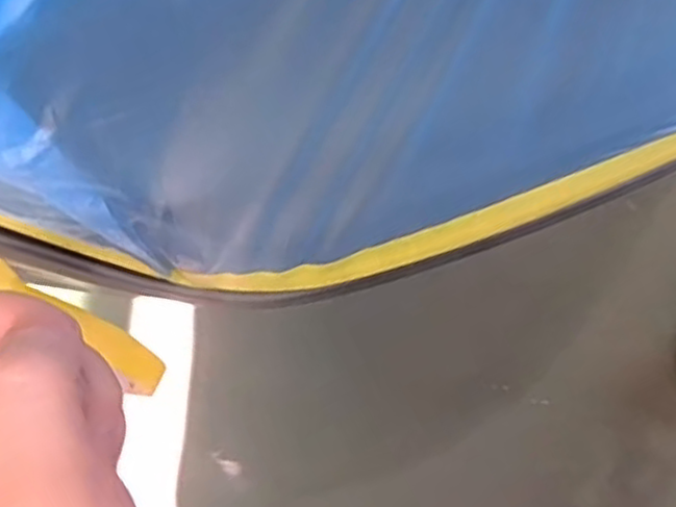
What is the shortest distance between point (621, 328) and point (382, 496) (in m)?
0.31

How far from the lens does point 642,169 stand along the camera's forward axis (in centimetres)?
29.7

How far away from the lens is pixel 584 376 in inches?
28.76

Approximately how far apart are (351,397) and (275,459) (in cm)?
10.6

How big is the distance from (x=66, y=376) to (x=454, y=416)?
0.64 m

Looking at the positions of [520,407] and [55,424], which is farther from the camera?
[520,407]

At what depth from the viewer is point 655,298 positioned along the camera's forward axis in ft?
2.46

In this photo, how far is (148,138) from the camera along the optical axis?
20.9cm

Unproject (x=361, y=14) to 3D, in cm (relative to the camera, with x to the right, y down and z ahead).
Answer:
(0.6, -5.4, 18.0)

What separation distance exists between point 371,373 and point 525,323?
0.566ft

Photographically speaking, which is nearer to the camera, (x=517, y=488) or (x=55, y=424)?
(x=55, y=424)

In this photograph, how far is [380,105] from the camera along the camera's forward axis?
20.4 centimetres

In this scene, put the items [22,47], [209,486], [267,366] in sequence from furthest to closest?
[267,366], [209,486], [22,47]

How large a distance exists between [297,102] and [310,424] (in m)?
0.63

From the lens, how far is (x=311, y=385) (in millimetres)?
793

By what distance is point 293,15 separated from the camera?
0.18 m

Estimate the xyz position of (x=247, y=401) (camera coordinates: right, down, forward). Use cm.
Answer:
(-9.7, 16.1, 78.2)

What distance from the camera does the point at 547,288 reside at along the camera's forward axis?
2.459ft

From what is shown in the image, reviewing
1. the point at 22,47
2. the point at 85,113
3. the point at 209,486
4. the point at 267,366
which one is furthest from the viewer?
the point at 267,366

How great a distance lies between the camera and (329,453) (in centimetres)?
78.3

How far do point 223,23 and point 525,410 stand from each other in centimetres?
65.0

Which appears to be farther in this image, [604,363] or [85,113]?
[604,363]

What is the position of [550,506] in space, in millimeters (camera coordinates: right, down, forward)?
(220, 264, 733)
